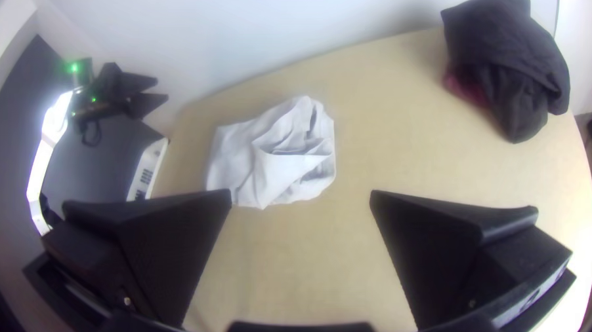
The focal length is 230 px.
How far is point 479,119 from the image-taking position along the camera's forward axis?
0.867 ft

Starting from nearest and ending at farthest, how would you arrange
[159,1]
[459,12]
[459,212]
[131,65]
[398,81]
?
[459,212] < [459,12] < [398,81] < [159,1] < [131,65]

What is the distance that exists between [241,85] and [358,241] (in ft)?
1.981

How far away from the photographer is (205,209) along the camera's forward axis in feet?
0.281

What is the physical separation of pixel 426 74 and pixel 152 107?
1.723 ft

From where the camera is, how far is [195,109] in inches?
32.67

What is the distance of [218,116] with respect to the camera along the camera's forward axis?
2.256ft

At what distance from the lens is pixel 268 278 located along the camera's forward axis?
1.187ft

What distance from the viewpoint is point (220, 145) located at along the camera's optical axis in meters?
0.492

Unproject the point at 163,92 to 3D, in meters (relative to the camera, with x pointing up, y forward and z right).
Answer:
(0.371, 1.012, -0.715)

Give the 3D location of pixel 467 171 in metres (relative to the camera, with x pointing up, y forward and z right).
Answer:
(-0.017, 0.255, 0.244)

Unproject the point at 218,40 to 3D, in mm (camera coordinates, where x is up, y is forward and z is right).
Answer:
(428, 660, -276)

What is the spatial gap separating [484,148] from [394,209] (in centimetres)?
29.1

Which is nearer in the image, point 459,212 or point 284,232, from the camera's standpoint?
point 459,212

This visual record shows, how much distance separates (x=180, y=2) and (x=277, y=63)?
0.413 m

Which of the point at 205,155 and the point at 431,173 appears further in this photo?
the point at 205,155

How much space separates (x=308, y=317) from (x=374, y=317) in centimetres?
10.2

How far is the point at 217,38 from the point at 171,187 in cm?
53.5

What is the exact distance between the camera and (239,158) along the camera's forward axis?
1.478 feet

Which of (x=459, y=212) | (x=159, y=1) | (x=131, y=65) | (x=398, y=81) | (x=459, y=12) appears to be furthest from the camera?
(x=131, y=65)

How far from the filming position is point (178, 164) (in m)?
0.712

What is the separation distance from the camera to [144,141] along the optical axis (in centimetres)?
151.5

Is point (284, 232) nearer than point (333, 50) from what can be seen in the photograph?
Yes
